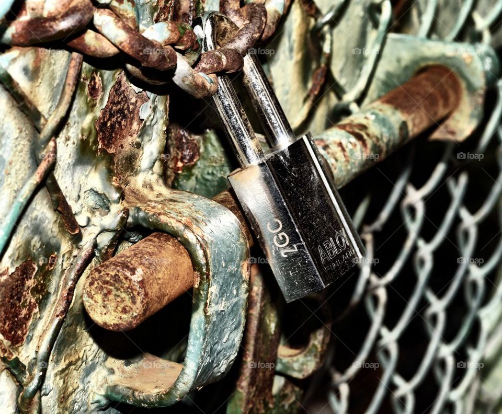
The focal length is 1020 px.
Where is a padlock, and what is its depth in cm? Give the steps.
Position in the image: (282, 183)
Opposite edges: (206, 13), (326, 285)
Apparent size = √((326 − 206)² + (285 − 13)²) = 297 px
Physical size ≈ 9.7 cm
Distance = focal length × physical size ÷ apparent size = 1020 × 9.7 ÷ 297 = 33.3 cm
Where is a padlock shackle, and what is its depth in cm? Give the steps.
Position in the image: (229, 95)
Opposite edges: (205, 12), (249, 164)
Apparent size = √((249 − 205)² + (164 − 12)²) = 158 px
Physical size ≈ 5.1 cm
Distance = focal length × physical size ÷ apparent size = 1020 × 5.1 ÷ 158 = 32.9 cm
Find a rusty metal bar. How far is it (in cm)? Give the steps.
Position in the image: (172, 262)
Opposite edges: (89, 312), (457, 79)
Apparent size = √((457 − 89)² + (312 − 79)²) = 436 px
Physical size ≈ 13.3 cm
Distance = focal length × physical size ÷ apparent size = 1020 × 13.3 ÷ 436 = 31.1 cm
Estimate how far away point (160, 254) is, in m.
0.302
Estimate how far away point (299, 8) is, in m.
0.431
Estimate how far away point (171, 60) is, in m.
0.299
